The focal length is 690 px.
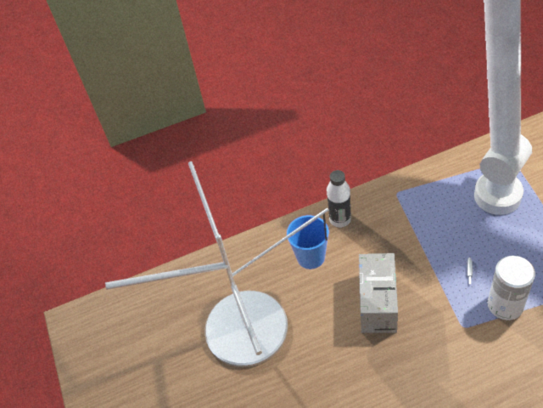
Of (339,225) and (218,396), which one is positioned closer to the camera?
(218,396)

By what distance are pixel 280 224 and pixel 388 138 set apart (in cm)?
135.9

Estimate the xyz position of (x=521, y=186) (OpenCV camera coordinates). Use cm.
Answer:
(51.5, -3.6, 140.7)

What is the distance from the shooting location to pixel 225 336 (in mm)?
1300

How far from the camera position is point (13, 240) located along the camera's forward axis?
2.62m

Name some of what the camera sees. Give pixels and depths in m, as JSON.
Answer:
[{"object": "cup", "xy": [308, 240], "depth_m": 1.268}, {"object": "can", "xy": [511, 287], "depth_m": 1.176}, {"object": "bottle", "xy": [338, 200], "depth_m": 1.370}, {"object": "box", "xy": [377, 293], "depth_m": 1.246}]

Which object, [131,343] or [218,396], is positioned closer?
[218,396]

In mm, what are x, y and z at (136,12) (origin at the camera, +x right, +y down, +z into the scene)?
(-482, -681, 2461)

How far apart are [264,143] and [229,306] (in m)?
1.50

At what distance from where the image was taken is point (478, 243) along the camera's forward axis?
54.13 inches

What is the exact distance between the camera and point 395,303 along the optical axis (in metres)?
1.23

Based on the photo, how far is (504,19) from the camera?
1095mm

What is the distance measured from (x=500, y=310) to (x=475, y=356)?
9.5 cm

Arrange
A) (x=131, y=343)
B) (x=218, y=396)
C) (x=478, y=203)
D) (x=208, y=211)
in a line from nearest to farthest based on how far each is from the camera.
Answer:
(x=208, y=211)
(x=218, y=396)
(x=131, y=343)
(x=478, y=203)

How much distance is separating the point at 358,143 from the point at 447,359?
5.154 feet

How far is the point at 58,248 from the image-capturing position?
256.7 cm

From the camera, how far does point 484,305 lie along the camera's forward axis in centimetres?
128.9

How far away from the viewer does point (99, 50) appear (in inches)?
99.05
